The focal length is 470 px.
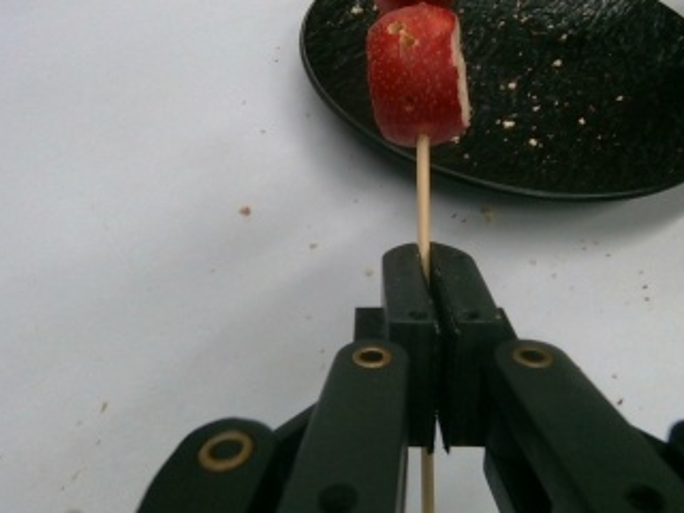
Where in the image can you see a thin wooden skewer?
[420, 193]

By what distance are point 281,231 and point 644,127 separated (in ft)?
0.55

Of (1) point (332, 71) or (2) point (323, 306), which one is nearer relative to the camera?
(2) point (323, 306)

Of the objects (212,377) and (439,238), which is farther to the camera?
(439,238)

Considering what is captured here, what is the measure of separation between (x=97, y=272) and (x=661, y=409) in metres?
0.20

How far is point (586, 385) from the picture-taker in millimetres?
62

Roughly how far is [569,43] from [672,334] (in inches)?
6.71

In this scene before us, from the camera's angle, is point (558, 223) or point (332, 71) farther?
point (332, 71)

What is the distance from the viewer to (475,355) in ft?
0.25

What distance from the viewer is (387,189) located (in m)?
0.19

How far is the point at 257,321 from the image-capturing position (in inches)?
6.25

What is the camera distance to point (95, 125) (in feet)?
0.71

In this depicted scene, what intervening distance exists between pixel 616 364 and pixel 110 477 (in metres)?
0.16

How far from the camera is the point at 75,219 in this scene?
0.607ft

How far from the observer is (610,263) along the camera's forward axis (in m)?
0.17

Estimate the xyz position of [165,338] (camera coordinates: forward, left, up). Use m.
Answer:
(0.156, 0.057, -0.027)

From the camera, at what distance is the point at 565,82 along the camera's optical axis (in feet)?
0.74

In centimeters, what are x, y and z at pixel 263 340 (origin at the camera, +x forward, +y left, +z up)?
(15.5, 2.5, -2.8)
